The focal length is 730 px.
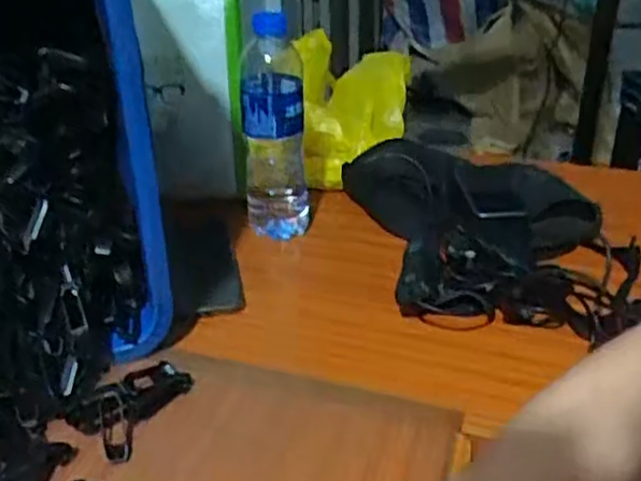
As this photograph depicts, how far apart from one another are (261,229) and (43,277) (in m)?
0.274

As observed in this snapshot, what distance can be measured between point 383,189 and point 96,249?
35.7cm

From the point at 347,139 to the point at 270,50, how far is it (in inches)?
11.97

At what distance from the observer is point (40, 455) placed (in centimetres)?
50.4

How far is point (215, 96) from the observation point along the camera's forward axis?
2.645 ft

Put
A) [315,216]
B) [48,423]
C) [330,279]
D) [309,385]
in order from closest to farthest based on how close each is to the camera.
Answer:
[48,423], [309,385], [330,279], [315,216]

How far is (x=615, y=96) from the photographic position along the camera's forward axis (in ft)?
5.878

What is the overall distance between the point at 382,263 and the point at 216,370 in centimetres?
23.2

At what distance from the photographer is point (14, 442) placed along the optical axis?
19.83 inches

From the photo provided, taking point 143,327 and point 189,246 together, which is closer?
point 143,327

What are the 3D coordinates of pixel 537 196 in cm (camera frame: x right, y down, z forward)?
(24.5, -5.0, 83.5)

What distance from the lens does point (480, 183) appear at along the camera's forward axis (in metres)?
0.835

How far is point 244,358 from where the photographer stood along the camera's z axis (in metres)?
0.619

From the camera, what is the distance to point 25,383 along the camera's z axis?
1.774ft

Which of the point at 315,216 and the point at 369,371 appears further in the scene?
the point at 315,216

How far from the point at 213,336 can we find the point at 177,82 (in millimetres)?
317

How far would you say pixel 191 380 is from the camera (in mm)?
583

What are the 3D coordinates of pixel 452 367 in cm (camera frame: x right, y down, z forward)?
(10.8, 10.4, 60.5)

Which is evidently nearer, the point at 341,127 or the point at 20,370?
the point at 20,370

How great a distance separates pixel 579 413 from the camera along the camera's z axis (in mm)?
333

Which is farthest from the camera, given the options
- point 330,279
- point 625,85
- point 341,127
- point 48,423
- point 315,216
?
point 625,85

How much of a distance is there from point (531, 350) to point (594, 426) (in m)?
0.307

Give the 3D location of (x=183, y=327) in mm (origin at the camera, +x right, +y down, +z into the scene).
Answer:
(-125, 79, 656)
